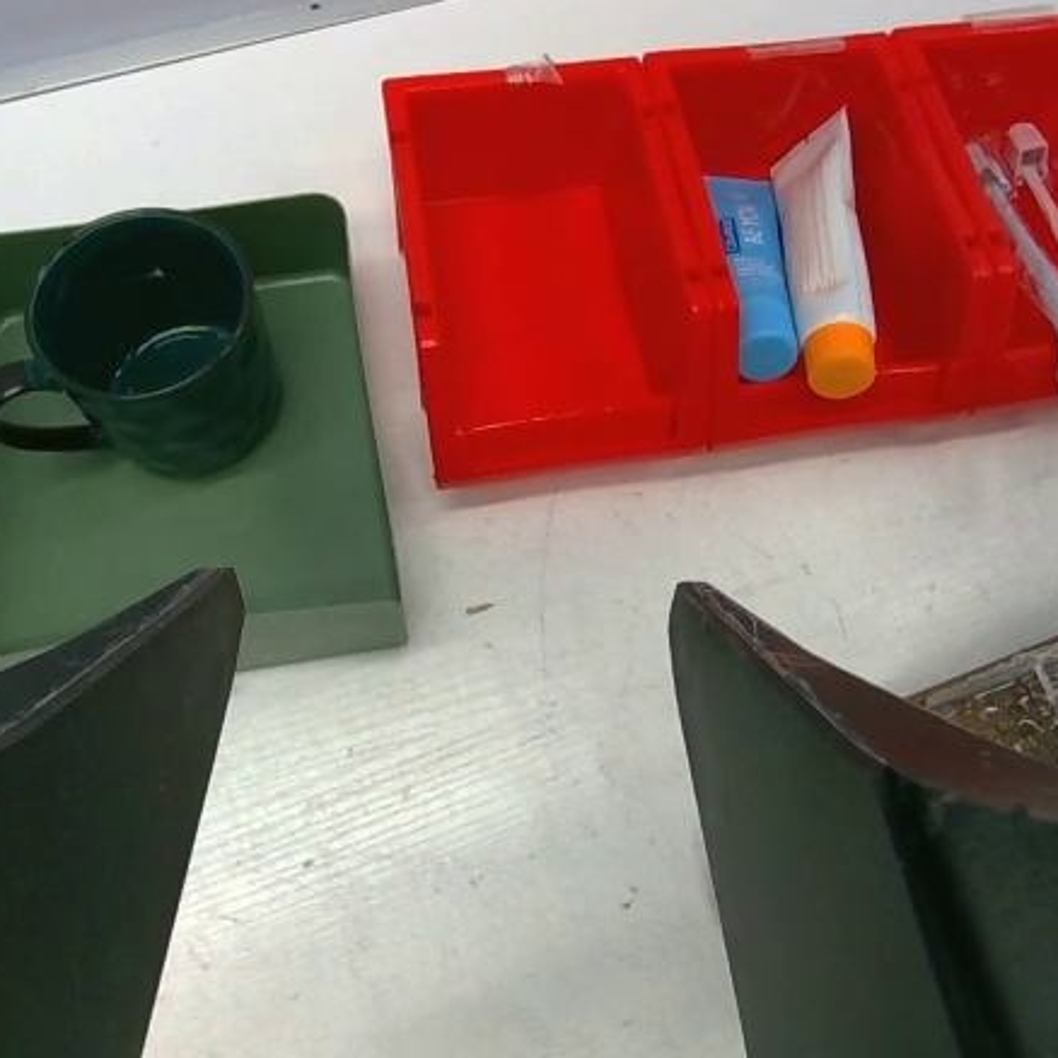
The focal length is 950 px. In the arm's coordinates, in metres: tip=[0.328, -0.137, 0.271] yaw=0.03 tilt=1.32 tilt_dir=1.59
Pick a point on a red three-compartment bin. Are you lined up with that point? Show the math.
Red three-compartment bin: at (576, 310)
Spot straight below the gripper: (455, 798)
Offset right in the image ~ 0.053 m
Offset up in the image ~ 0.227 m
Image right, in the arm's axes = (cos(yaw), sin(yaw)) = (cos(0.03), sin(0.03)) = (1.000, 0.030)
Image up, in the arm's axes = (-sin(yaw), cos(yaw)) = (-0.030, 1.000)
Move = offset right * image right + offset up * image up = 0.053 * (1.000, 0.030) + 0.227 * (-0.030, 1.000) = (0.046, 0.229) m
New position = tip + move = (0.328, -0.137) + (0.046, 0.229) = (0.374, 0.092) m
Length of the move = sqrt(0.046**2 + 0.229**2) = 0.234 m
Lined up (within 0.02 m)? 0.234 >= 0.02, so no
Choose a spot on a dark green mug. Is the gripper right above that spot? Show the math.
Dark green mug: at (146, 332)
Spot straight below the gripper: (455, 798)
Offset right in the image ~ -0.148 m
Offset up in the image ~ 0.200 m
Image right, in the arm's axes = (cos(yaw), sin(yaw)) = (cos(0.03), sin(0.03)) = (1.000, 0.030)
Image up, in the arm's axes = (-sin(yaw), cos(yaw)) = (-0.030, 1.000)
Move = offset right * image right + offset up * image up = -0.148 * (1.000, 0.030) + 0.200 * (-0.030, 1.000) = (-0.154, 0.196) m
New position = tip + move = (0.328, -0.137) + (-0.154, 0.196) = (0.174, 0.059) m
Length of the move = sqrt((-0.154)**2 + 0.196**2) = 0.249 m
Lined up (within 0.02 m)? 0.249 >= 0.02, so no
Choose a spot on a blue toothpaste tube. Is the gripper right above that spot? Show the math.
Blue toothpaste tube: at (742, 201)
Spot straight below the gripper: (455, 798)
Offset right in the image ~ 0.133 m
Offset up in the image ~ 0.276 m
Image right, in the arm's axes = (cos(yaw), sin(yaw)) = (cos(0.03), sin(0.03)) = (1.000, 0.030)
Image up, in the arm's axes = (-sin(yaw), cos(yaw)) = (-0.030, 1.000)
Move = offset right * image right + offset up * image up = 0.133 * (1.000, 0.030) + 0.276 * (-0.030, 1.000) = (0.125, 0.280) m
New position = tip + move = (0.328, -0.137) + (0.125, 0.280) = (0.453, 0.143) m
Length of the move = sqrt(0.125**2 + 0.280**2) = 0.307 m
Lined up (within 0.02 m)? 0.307 >= 0.02, so no
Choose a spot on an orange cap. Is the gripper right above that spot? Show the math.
Orange cap: at (839, 351)
Spot straight below the gripper: (455, 798)
Offset right in the image ~ 0.151 m
Offset up in the image ~ 0.166 m
Image right, in the arm's axes = (cos(yaw), sin(yaw)) = (cos(0.03), sin(0.03)) = (1.000, 0.030)
Image up, in the arm's axes = (-sin(yaw), cos(yaw)) = (-0.030, 1.000)
Move = offset right * image right + offset up * image up = 0.151 * (1.000, 0.030) + 0.166 * (-0.030, 1.000) = (0.146, 0.171) m
New position = tip + move = (0.328, -0.137) + (0.146, 0.171) = (0.474, 0.034) m
Length of the move = sqrt(0.146**2 + 0.171**2) = 0.225 m
Lined up (within 0.02 m)? 0.225 >= 0.02, so no
